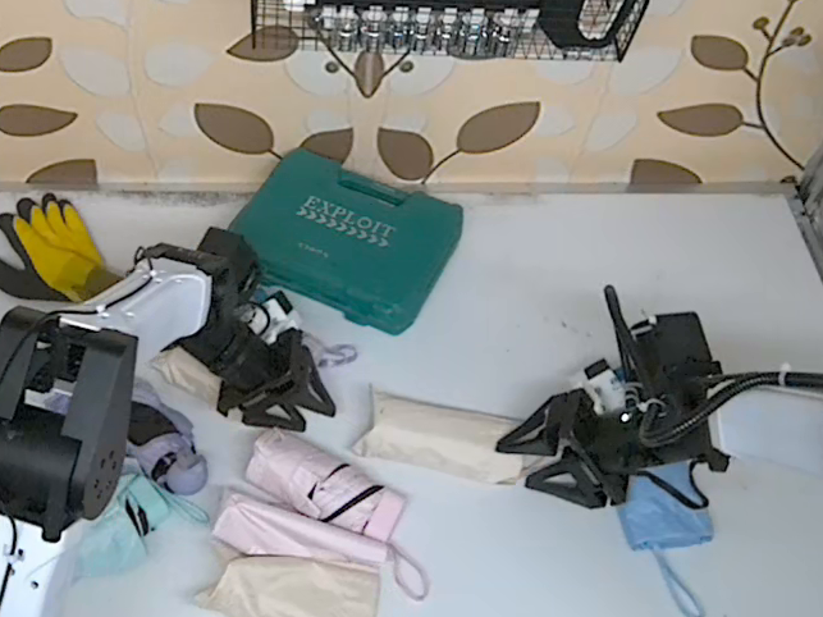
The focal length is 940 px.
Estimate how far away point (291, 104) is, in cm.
116.3
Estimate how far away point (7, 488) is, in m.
0.618
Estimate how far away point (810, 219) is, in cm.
125.0
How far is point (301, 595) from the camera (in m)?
0.876
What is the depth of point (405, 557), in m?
0.917
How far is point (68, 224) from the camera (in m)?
1.173
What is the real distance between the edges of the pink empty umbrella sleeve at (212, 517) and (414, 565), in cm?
20.1
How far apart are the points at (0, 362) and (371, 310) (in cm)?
51.1
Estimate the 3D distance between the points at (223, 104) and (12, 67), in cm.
25.4
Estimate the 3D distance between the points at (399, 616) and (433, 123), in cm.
60.7
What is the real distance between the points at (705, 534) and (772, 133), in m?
0.563
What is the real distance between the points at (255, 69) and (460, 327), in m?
0.387
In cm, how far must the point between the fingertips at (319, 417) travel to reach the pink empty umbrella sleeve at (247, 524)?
14.8
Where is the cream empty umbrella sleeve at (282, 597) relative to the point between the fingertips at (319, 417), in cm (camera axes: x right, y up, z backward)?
-3.6, -14.7, 13.2
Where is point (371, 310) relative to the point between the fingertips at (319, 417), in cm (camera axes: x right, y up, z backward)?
5.9, 11.3, -5.4
